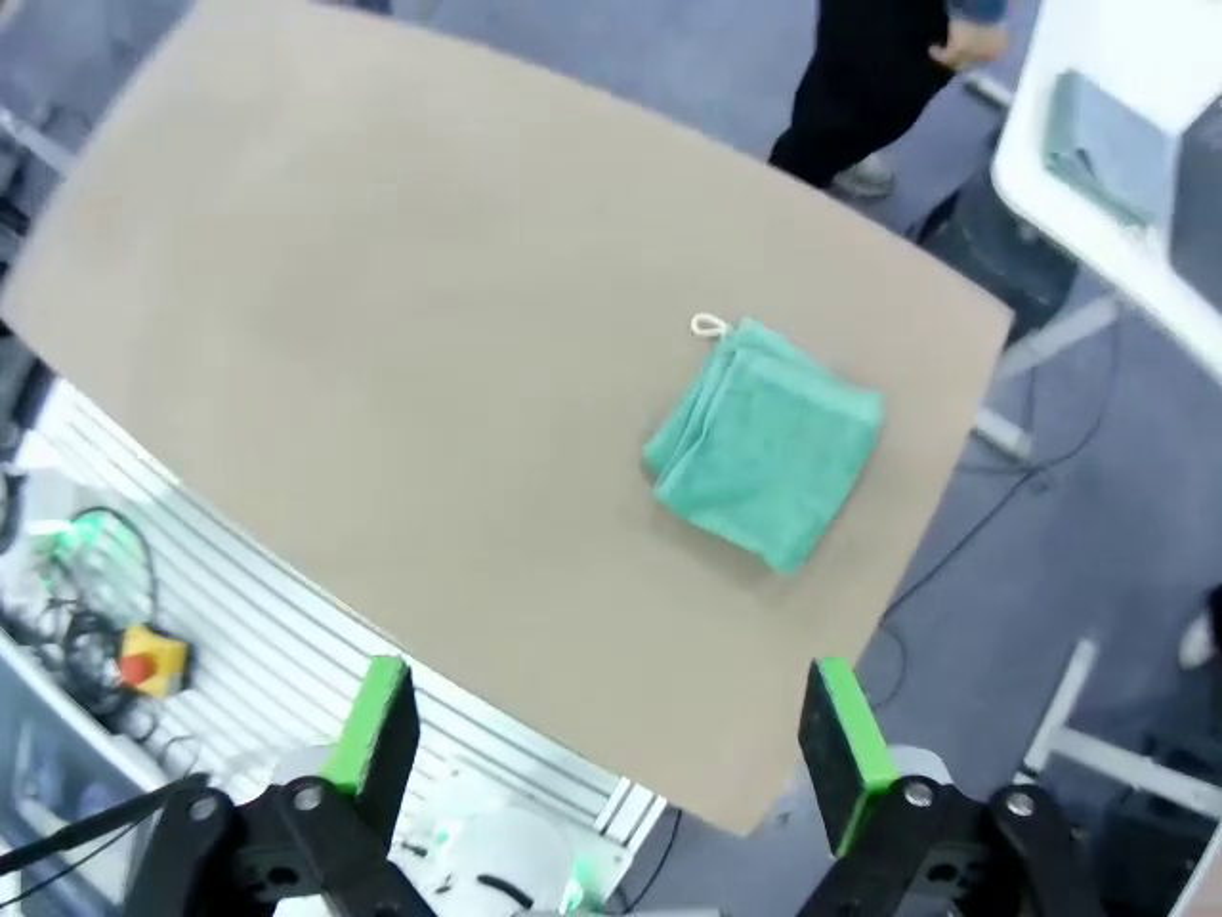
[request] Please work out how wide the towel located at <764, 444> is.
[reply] about 0.173 meters
